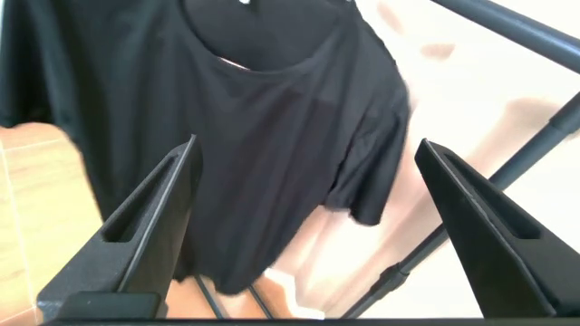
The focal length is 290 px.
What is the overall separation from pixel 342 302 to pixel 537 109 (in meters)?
0.831

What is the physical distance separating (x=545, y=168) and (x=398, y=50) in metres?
0.338

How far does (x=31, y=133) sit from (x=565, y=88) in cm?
194.5

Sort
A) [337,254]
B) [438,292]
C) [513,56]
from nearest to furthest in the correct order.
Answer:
1. [513,56]
2. [438,292]
3. [337,254]

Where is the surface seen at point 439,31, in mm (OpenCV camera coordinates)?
(283, -244, 534)

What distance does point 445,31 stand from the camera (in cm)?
52.6

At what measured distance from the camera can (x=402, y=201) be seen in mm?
703

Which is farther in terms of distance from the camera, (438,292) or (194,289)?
(194,289)

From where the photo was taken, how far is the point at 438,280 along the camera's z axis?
2.247 ft

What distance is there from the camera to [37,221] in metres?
1.142

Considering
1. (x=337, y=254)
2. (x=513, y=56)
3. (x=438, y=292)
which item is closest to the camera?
(x=513, y=56)

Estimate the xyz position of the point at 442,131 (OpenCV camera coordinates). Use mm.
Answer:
(315, -62, 582)

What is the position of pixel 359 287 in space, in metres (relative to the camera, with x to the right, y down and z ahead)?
(0.230, 0.397, 0.915)

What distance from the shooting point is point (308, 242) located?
1058mm

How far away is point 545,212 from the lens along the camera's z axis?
0.481 m

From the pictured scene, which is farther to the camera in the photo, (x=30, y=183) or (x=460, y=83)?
(x=30, y=183)

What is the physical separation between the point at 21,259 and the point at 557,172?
5.036 feet

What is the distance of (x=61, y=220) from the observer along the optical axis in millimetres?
1172

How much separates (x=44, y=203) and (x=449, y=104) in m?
1.500

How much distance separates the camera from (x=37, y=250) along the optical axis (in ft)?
3.509

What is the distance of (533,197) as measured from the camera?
479mm

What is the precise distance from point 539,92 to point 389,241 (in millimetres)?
467

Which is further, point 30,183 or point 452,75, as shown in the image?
point 30,183
